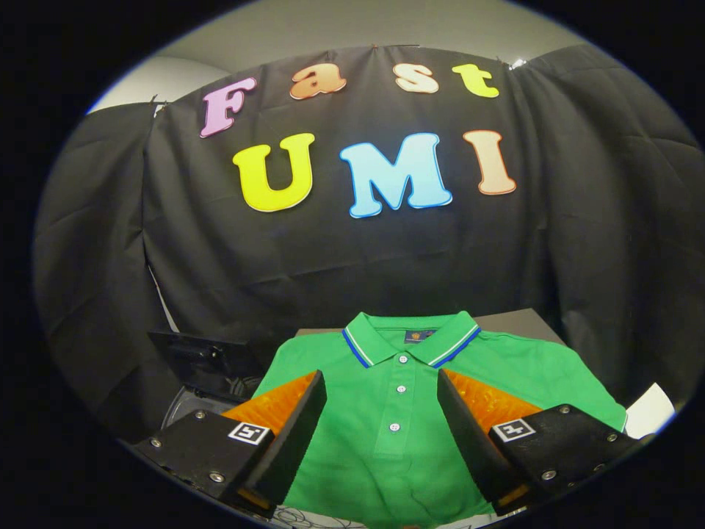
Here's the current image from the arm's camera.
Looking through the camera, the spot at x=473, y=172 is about 0.69 m away.
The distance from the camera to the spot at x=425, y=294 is 0.85 m.
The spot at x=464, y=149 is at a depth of 0.67 m.
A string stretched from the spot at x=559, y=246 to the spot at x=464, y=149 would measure 0.51 m.
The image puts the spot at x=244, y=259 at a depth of 0.86 m.
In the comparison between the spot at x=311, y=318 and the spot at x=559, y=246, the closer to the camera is the spot at x=559, y=246.
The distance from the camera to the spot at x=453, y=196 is 0.73 m.
